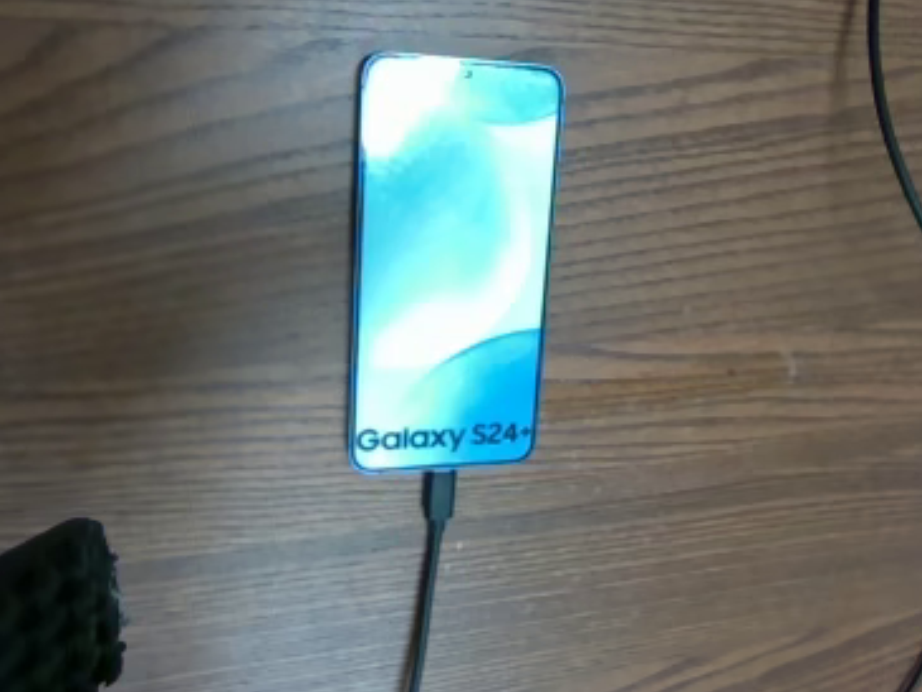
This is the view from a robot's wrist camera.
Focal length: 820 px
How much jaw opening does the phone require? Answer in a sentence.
That'd be about 7.4 cm.
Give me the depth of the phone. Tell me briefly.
Approximately 29.8 cm.
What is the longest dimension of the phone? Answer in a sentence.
That's around 15.7 cm.
